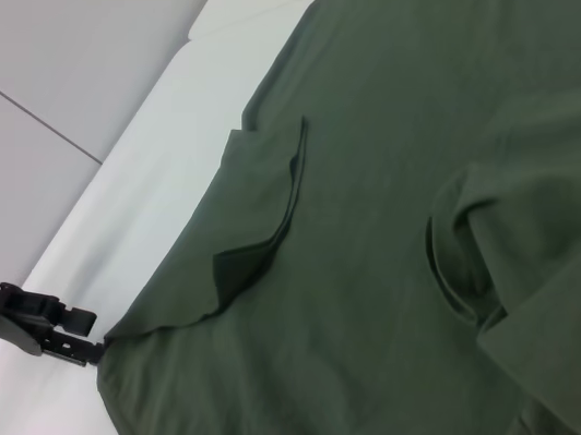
Input: I'm trying to tell which is farther from the camera, the point at (x=35, y=79) or the point at (x=111, y=305).
[A] the point at (x=35, y=79) [B] the point at (x=111, y=305)
Output: [A]
Input: i need the depth for the point at (x=540, y=399)
[A] 25.8 centimeters [B] 18.3 centimeters [C] 36.4 centimeters
Output: [A]
Input: For this image, determine the depth of the point at (x=105, y=346).
[A] 96.0 centimeters [B] 58.4 centimeters
Output: [B]
Input: Distance from the point at (x=198, y=120) to the point at (x=463, y=252)?
[A] 205.4 centimeters [B] 48.0 centimeters [C] 99.3 centimeters
Output: [B]
Input: Work out whether the point at (x=116, y=130) or the point at (x=198, y=120) is the more distant one.
[A] the point at (x=198, y=120) [B] the point at (x=116, y=130)
Output: [B]
Input: Is the point at (x=463, y=252) nearer than 20 centimeters to the camera or not?
[A] No [B] Yes
Output: [A]
